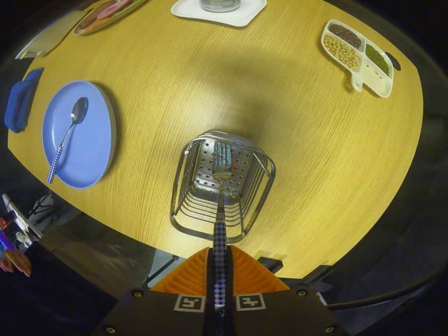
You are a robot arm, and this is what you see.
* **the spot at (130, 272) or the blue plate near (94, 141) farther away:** The spot at (130, 272)
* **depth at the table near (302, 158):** 23 cm
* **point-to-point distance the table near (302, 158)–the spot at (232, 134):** 10 cm
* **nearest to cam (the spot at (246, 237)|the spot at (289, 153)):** The spot at (289, 153)
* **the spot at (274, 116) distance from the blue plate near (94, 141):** 28 cm
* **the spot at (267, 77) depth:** 20 cm
